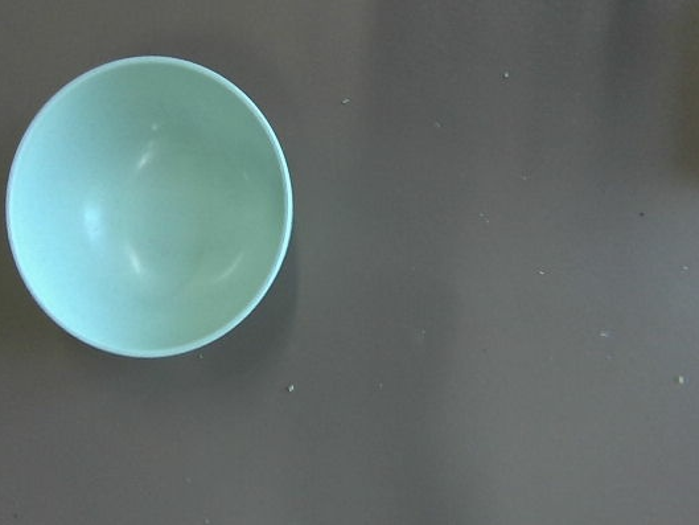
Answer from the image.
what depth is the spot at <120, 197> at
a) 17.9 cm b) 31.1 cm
b)

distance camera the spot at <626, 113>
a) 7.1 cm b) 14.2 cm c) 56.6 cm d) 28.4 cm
d)

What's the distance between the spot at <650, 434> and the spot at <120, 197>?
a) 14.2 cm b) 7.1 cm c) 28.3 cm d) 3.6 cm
c)

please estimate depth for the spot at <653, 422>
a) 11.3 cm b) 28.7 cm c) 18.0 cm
b)

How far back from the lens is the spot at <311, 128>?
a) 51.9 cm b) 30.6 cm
b)

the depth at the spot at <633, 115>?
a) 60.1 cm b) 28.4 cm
b)

